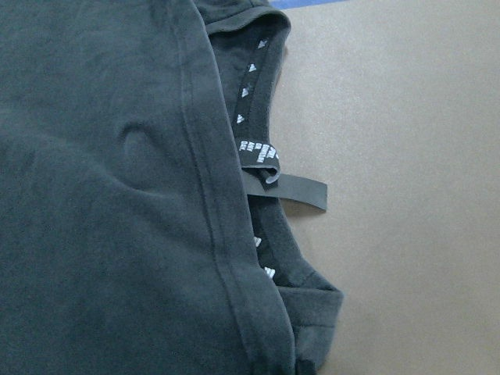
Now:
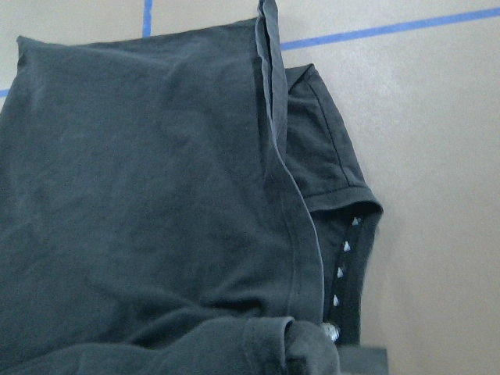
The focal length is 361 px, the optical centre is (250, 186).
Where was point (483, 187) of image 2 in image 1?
out of view
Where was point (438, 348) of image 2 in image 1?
out of view
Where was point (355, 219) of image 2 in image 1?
moved
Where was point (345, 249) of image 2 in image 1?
moved
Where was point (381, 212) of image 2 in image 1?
moved
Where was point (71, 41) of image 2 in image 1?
out of view
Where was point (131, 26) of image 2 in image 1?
out of view
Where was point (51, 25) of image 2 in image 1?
out of view
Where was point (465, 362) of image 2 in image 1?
out of view
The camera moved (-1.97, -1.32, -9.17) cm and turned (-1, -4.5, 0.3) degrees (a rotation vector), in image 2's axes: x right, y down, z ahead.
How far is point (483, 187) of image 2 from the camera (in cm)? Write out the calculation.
Same point in image 1: out of view, so can't triangulate
Depth by eye: about 27.8 cm
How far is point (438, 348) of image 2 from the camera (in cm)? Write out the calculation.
Same point in image 1: out of view, so can't triangulate
Depth by eye: about 24.0 cm
